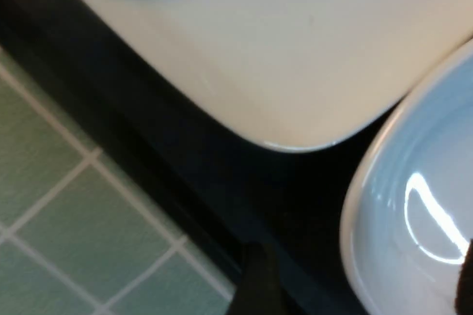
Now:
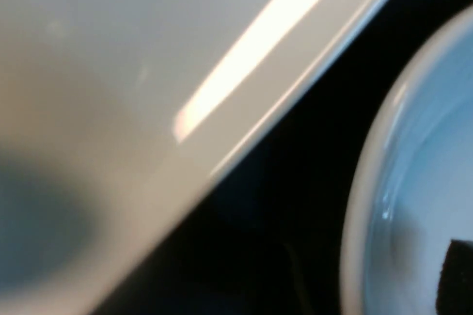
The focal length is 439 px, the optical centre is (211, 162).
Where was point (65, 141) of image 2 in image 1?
out of view
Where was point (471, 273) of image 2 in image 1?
on the gripper
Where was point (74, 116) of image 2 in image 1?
out of view
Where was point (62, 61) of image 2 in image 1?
out of view
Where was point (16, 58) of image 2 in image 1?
out of view
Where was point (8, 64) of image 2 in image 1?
out of view
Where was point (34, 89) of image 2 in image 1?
out of view
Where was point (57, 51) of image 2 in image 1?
out of view
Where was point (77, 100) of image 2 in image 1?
out of view
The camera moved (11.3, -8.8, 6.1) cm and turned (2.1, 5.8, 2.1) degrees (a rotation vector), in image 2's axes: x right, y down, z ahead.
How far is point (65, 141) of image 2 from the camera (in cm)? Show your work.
Same point in image 1: out of view, so can't triangulate
Depth by eye ≈ 10.1 cm
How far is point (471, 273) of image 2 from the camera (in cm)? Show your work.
Same point in image 1: it moves with the camera, so can't triangulate
Depth by eye ≈ 9.8 cm
